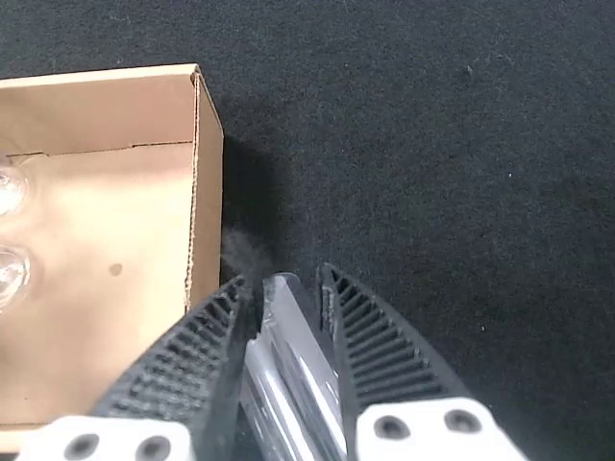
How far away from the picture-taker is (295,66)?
0.808ft

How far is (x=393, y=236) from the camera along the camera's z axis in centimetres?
20.5

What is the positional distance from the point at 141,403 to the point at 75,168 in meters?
0.187

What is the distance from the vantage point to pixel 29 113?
21.0 centimetres

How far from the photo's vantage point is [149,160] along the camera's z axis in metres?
0.232

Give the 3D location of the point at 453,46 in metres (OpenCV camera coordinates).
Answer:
(0.083, -0.097, 0.240)

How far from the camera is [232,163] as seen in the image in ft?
0.747

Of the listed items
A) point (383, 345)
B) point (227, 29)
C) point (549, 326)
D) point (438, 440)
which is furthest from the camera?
point (227, 29)

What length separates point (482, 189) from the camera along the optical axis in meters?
0.208

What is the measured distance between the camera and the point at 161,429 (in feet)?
0.248

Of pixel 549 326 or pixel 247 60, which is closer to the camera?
pixel 549 326

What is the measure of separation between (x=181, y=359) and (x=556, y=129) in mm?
208

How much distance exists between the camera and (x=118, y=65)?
0.261 metres

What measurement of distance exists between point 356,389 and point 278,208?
0.446 feet

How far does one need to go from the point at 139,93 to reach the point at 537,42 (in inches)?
8.12

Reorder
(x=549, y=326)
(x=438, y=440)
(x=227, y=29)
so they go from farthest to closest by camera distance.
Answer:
(x=227, y=29) → (x=549, y=326) → (x=438, y=440)

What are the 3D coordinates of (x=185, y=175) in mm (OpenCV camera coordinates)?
(-60, -26, 227)

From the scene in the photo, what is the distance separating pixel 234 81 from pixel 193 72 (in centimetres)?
6.2

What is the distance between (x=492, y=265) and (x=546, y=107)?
90mm

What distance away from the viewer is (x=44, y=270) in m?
0.215

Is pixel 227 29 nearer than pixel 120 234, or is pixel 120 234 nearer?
pixel 120 234

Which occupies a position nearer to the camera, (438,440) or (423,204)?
(438,440)

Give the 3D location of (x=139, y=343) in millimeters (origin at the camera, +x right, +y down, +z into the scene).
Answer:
(-73, 53, 197)
